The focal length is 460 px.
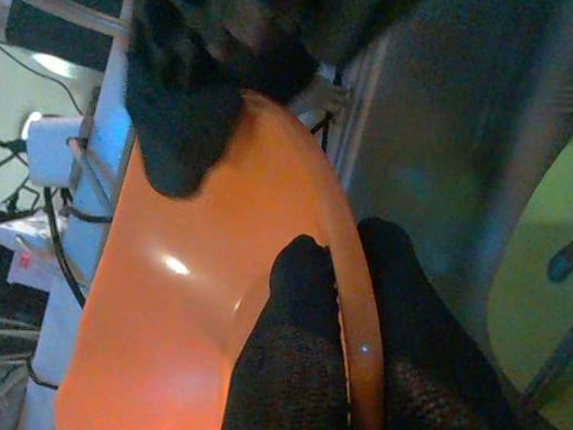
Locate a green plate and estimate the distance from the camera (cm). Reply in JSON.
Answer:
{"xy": [548, 223], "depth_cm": 34.9}

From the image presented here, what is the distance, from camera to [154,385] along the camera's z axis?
213 mm

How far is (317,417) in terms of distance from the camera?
57mm

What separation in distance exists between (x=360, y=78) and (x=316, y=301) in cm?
39.1

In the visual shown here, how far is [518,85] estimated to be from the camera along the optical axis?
1.387 feet

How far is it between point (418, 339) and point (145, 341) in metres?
0.181

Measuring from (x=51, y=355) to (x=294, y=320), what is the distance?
0.473m

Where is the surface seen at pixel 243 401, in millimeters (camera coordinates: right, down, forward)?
(-6, 25, 61)

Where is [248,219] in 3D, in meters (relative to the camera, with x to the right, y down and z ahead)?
(-0.014, 0.002, 0.174)

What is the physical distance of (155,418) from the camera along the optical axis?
208mm

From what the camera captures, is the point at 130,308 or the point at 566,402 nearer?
the point at 130,308

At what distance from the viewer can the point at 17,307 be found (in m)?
0.518

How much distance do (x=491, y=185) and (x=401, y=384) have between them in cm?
40.3

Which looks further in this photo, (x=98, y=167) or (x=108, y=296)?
(x=98, y=167)

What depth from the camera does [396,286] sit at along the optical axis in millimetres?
73

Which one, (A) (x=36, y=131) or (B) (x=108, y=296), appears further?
(A) (x=36, y=131)

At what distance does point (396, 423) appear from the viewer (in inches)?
2.30

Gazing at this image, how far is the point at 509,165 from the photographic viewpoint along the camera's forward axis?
1.359ft
